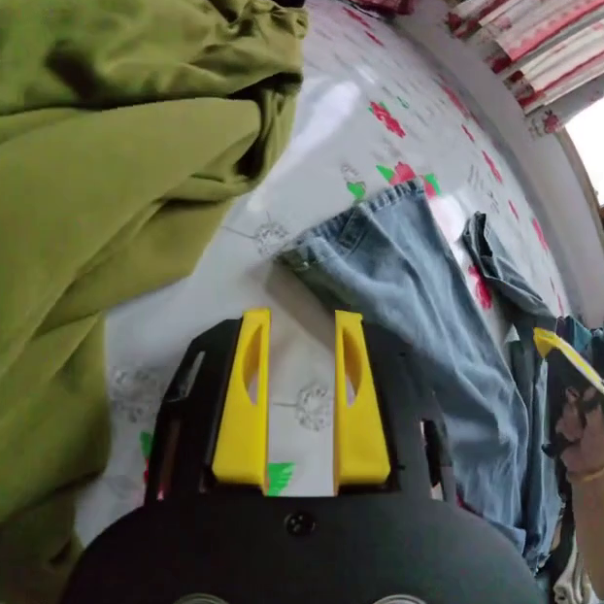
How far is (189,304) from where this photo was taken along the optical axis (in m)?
0.18

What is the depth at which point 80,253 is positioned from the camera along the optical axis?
0.07 m

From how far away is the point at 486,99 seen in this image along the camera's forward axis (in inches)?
45.01

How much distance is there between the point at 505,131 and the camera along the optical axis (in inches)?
46.88

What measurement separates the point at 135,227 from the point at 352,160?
0.958ft

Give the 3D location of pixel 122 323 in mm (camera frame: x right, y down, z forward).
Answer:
(-115, 13, 154)

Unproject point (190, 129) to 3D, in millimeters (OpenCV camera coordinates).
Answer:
(-55, -85, 113)

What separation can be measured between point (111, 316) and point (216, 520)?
15.4 centimetres

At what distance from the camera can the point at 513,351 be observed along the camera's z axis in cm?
42.3

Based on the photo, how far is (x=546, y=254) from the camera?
1.09 metres

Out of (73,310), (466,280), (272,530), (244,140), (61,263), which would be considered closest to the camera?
(272,530)

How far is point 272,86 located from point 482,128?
1.56m

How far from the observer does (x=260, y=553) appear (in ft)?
0.13

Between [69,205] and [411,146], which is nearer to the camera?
[69,205]

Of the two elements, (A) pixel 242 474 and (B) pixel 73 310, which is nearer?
(A) pixel 242 474

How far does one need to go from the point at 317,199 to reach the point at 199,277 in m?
0.15

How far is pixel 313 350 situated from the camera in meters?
0.22

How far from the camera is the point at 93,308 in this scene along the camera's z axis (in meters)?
0.12

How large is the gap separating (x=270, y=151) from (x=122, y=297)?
0.496 ft

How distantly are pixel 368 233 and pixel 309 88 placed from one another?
267 millimetres

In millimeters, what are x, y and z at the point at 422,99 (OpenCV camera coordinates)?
(371, -630, 667)

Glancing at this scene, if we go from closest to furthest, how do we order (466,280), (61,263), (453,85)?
1. (61,263)
2. (466,280)
3. (453,85)

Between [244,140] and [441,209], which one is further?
[441,209]
